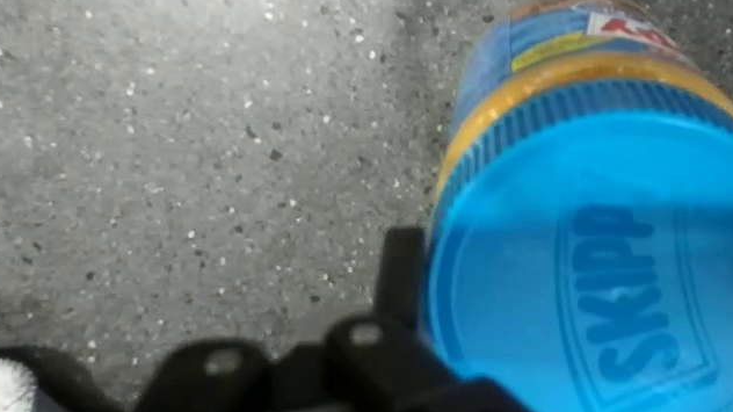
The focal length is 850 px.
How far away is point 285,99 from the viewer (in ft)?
0.946

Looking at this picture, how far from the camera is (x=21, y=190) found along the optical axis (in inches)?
12.46

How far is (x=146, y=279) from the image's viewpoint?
323 mm

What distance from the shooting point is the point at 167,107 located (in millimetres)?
296

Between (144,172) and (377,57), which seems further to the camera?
(144,172)

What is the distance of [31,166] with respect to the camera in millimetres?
312

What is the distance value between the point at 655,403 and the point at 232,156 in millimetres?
182

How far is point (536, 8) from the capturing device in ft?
0.763

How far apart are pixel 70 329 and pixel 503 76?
0.220 meters

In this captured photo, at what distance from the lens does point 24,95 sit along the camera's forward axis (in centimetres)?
30.2

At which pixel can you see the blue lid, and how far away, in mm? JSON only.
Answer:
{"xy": [622, 312], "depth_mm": 156}

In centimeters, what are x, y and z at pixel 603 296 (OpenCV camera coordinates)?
(4.4, 1.7, 15.6)

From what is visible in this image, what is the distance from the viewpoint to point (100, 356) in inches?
13.34

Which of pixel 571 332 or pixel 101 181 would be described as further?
pixel 101 181

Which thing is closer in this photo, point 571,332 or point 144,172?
point 571,332

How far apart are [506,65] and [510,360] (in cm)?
7.0

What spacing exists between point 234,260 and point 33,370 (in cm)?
9.7

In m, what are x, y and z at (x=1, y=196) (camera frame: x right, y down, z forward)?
(-0.129, -0.004, 0.318)
